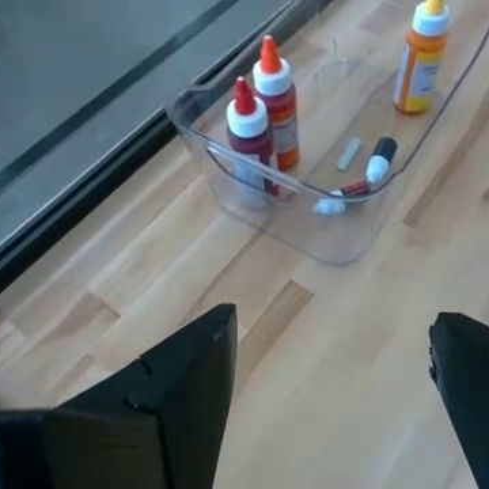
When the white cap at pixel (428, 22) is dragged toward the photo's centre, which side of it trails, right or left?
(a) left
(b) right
(b) right
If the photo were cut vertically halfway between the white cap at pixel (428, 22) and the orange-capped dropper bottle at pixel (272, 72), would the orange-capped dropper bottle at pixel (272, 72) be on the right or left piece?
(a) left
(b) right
(a) left
